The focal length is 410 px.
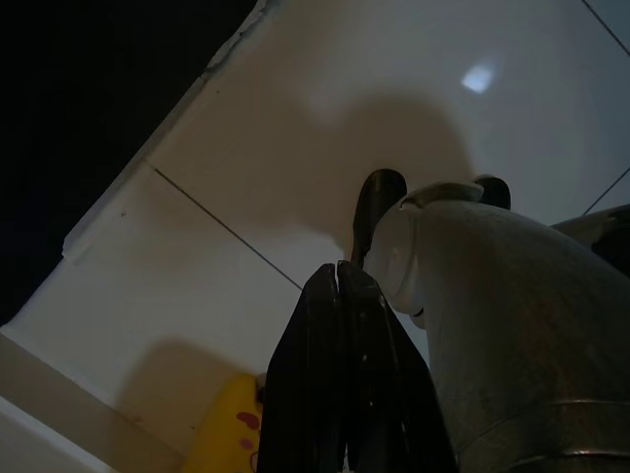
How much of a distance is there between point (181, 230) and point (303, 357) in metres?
0.558

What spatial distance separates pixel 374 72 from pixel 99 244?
1.507 ft

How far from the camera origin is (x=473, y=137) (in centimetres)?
59.5

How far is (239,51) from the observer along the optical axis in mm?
540

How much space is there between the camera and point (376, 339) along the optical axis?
0.075m

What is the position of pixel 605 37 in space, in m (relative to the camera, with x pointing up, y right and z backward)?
(0.277, 0.405, -0.572)

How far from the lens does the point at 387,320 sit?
0.080 metres

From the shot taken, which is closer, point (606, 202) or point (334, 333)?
point (334, 333)

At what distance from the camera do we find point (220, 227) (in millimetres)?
602

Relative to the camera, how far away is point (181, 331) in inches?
24.79

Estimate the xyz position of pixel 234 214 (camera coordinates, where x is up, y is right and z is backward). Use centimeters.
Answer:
(3.2, -11.7, -59.9)

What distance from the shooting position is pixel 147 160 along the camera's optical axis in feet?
1.853

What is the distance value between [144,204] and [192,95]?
0.547ft

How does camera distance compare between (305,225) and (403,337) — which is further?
(305,225)

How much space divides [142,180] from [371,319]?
56.2cm

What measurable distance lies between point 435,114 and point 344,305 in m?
0.560

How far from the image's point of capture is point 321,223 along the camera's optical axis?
1.999 ft

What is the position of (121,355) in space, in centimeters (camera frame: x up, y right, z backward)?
(-18.4, -29.9, -62.8)

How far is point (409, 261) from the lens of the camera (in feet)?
0.865

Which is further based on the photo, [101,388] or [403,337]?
[101,388]

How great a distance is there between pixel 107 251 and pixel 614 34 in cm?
77.8
